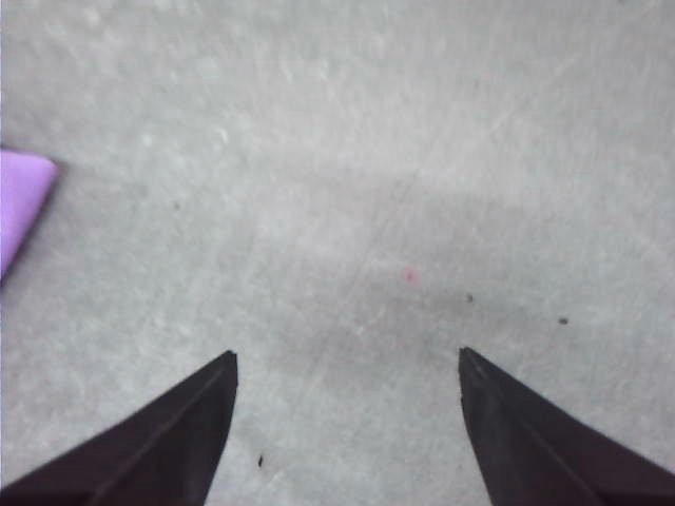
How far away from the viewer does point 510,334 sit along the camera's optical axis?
27.4cm

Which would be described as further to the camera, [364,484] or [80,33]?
[80,33]

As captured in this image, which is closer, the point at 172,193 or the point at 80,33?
the point at 172,193

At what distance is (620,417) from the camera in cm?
25.6

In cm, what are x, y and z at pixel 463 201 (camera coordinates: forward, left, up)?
(30.2, -7.4, 3.2)

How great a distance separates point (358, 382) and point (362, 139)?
0.519 ft

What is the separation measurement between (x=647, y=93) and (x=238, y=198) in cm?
28.1

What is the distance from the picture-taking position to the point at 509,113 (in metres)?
0.321

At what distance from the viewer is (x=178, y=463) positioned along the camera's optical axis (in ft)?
0.286

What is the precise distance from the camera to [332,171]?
0.315m

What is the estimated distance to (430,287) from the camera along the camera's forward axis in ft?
0.936

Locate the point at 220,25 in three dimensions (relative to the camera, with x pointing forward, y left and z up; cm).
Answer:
(36.1, 9.4, 17.0)

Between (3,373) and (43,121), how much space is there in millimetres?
175

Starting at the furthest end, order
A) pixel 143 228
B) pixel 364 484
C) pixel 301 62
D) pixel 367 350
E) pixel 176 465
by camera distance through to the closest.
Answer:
pixel 301 62, pixel 143 228, pixel 367 350, pixel 364 484, pixel 176 465

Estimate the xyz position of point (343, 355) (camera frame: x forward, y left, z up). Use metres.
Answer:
(0.275, 0.002, -0.060)

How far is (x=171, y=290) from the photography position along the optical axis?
29.3cm

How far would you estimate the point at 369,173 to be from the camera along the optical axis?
12.31 inches

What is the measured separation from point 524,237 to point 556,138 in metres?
0.074

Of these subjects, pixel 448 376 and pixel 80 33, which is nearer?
pixel 448 376

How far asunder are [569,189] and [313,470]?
226mm

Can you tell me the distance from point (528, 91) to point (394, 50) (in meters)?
0.098

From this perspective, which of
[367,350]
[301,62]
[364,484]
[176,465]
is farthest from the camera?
[301,62]

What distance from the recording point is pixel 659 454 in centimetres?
24.9
